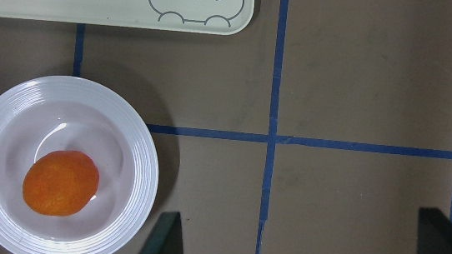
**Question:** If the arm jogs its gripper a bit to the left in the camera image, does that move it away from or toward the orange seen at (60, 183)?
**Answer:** toward

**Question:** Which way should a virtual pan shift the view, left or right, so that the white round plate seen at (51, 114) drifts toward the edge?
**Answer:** right

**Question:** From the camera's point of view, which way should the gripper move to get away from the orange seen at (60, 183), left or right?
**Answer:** right

